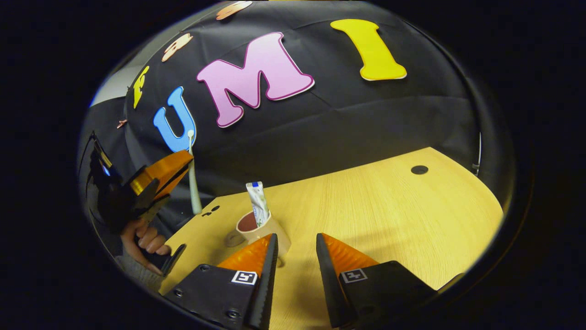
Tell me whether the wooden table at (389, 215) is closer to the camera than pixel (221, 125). Yes.
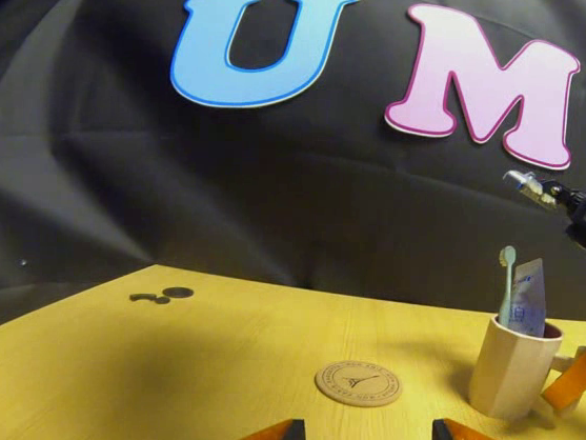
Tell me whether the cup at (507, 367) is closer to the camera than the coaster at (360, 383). Yes.
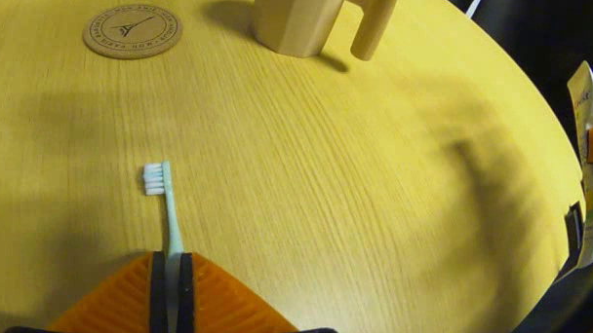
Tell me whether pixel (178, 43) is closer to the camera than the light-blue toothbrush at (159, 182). No.
